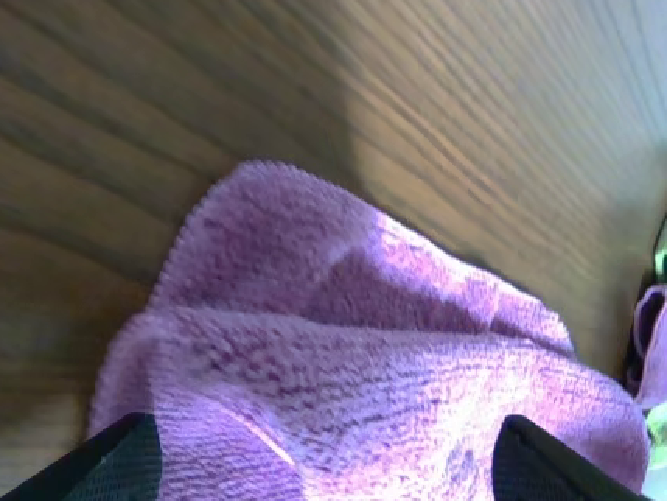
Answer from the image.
**Could you work out how far sideways the hand has to go to line up with the purple cloth near (666, 338)? Round it.**
27 cm to the right

**How much reach is still needed along the approach axis to get level with the purple cloth near (666, 338)? Round it.**
26 cm

